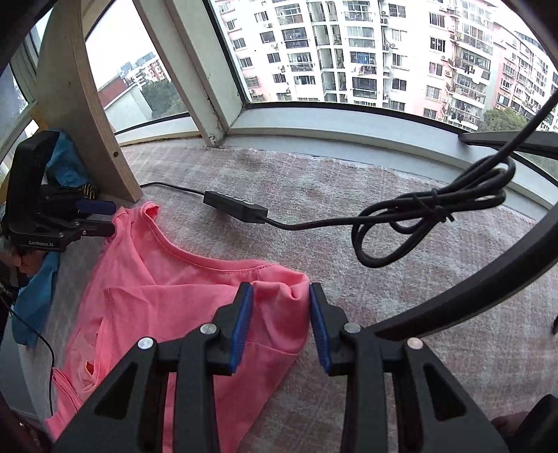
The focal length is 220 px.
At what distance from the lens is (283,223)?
174 millimetres

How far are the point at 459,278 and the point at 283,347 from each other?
13.6cm

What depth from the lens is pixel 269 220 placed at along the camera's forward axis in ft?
0.56

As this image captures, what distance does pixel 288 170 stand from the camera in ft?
0.67

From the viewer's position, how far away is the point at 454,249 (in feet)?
0.41

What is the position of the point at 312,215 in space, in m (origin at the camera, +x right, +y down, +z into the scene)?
(0.027, -0.013, 0.172)

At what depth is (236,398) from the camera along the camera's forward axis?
0.361ft

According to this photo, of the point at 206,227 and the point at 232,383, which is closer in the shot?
the point at 232,383

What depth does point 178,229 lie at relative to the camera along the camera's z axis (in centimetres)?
19.8

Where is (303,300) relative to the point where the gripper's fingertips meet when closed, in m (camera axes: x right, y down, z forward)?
(0.013, 0.005, -0.006)

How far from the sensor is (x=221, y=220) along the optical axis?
0.19 m

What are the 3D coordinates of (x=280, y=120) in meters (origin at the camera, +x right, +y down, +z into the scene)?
(0.001, -0.133, 0.235)

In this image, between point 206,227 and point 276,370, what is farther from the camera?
point 206,227

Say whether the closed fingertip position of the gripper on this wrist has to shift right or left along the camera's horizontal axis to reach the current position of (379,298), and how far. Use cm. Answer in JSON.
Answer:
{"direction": "right", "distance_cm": 6.5}

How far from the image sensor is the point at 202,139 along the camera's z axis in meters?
0.28

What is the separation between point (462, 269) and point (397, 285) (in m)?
0.06

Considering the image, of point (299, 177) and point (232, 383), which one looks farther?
point (299, 177)

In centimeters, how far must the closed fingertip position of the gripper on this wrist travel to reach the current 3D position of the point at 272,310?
1.5

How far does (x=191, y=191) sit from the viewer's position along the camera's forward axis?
8.72 inches

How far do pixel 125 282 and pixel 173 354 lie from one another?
0.513 feet

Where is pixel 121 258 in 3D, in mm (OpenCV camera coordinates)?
(-178, 30, 193)

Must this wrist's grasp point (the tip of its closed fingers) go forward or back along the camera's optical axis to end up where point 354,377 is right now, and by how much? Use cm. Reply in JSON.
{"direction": "back", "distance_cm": 7.3}

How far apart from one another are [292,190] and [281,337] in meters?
0.12

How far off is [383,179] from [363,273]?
9.2cm

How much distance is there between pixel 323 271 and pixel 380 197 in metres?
0.08
